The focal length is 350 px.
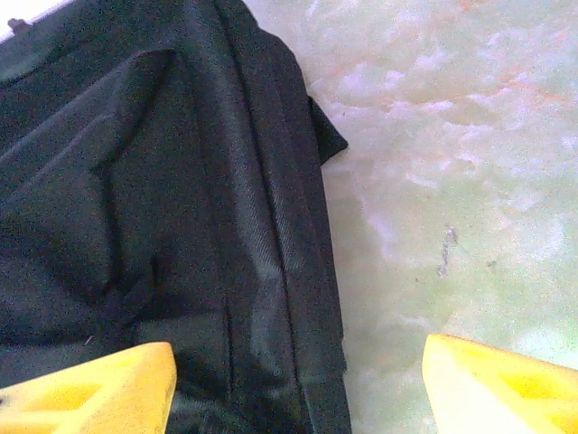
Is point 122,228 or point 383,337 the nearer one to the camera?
point 122,228

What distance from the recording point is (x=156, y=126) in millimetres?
173

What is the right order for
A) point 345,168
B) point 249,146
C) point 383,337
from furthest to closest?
point 345,168, point 383,337, point 249,146

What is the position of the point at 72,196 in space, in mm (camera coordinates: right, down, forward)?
(-109, -10, 174)

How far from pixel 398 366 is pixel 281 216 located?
112 mm

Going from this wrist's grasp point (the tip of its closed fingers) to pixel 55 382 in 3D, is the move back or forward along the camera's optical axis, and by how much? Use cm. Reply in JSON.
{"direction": "back", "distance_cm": 2.2}

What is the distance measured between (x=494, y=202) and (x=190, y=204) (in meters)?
0.159

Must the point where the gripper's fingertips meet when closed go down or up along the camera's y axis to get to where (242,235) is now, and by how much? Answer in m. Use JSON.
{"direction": "up", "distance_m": 0.028}

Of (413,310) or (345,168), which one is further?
(345,168)

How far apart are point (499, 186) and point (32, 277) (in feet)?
0.809

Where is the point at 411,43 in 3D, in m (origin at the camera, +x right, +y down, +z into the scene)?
(0.075, -0.109, 0.219)

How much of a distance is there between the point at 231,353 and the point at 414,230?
11.9 cm

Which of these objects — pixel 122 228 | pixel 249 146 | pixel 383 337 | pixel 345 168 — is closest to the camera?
pixel 249 146

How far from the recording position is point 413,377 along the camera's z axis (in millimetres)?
189

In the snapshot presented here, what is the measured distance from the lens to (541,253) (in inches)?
6.93

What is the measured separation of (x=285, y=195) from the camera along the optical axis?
152 mm

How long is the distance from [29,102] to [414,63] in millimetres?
243

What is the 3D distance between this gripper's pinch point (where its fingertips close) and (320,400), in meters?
0.056

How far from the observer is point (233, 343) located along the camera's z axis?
16.0cm

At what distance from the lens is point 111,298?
17.3cm

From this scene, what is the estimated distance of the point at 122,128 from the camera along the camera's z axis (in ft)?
0.556

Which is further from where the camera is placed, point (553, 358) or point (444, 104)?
point (444, 104)

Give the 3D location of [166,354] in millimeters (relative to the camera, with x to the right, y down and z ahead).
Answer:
(-32, 36, 91)

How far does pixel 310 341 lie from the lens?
5.47 inches

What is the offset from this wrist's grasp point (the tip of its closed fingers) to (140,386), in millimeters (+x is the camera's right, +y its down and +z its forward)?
(-35, 0, -17)

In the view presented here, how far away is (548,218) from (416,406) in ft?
0.392

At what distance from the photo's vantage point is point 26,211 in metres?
0.178
